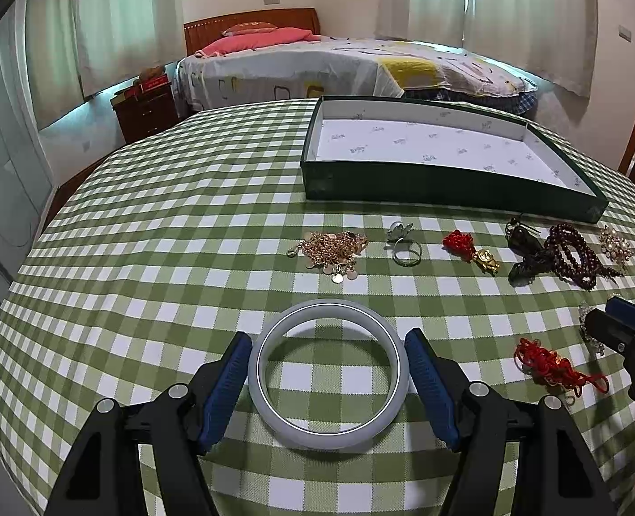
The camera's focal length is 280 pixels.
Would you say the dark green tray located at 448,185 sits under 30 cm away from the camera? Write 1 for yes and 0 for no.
1
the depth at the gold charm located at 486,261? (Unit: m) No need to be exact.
0.16 m.
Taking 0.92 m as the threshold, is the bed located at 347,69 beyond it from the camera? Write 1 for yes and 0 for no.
0
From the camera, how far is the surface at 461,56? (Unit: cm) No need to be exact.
113 cm.
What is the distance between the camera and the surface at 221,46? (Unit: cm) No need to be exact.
149 cm.
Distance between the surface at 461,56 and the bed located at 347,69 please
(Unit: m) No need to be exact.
1.20 m.
